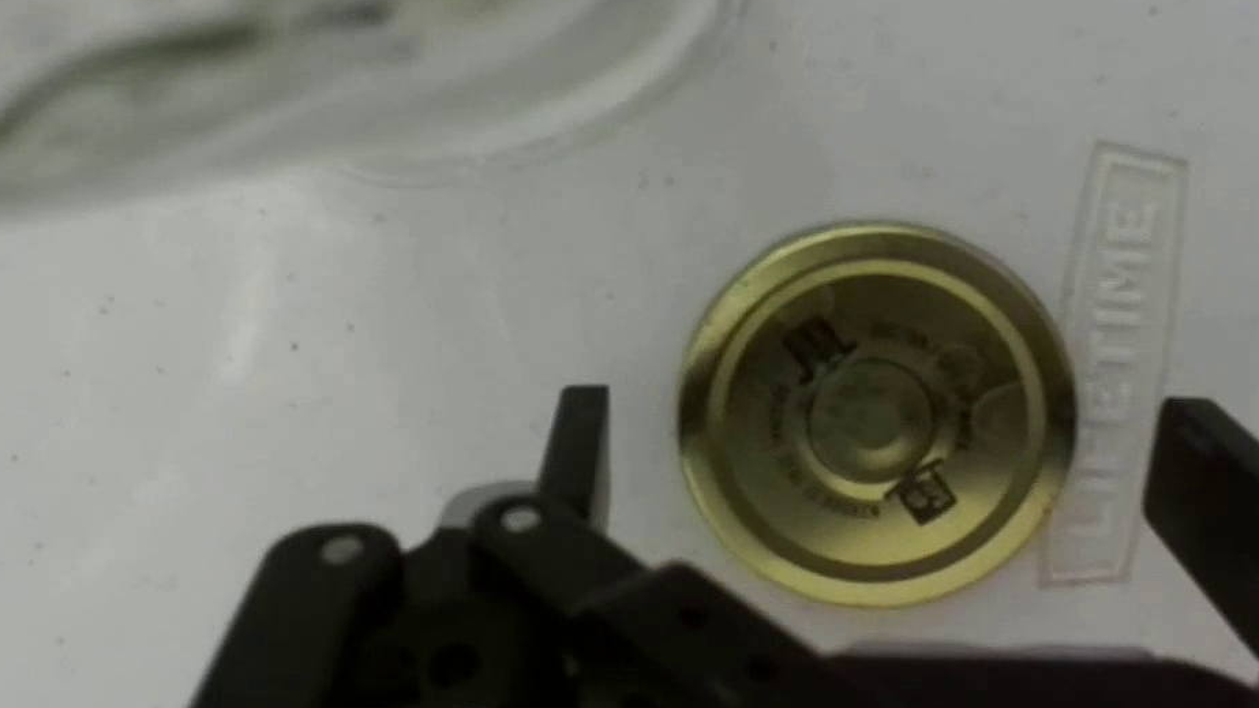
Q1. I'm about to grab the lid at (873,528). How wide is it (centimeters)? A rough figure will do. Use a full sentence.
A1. The span of the lid at (873,528) from edge to edge is 7 centimeters.

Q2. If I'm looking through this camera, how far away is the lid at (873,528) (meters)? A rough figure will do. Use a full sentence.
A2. The range from the camera to the lid at (873,528) is 0.17 meters.

